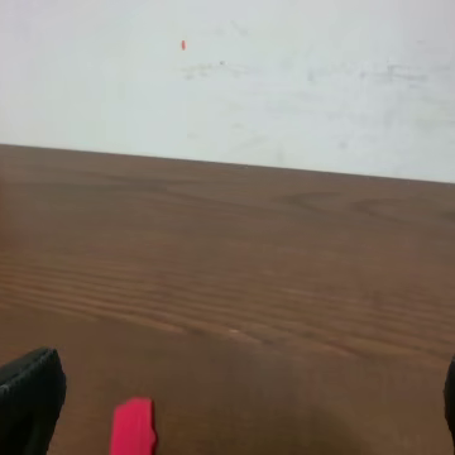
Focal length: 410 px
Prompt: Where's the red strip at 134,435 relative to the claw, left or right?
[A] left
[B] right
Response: A

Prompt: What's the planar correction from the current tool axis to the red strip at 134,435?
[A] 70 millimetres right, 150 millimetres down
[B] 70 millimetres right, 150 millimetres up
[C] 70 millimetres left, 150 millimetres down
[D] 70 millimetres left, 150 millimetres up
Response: C

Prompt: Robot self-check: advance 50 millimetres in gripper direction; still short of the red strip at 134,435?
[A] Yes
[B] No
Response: A

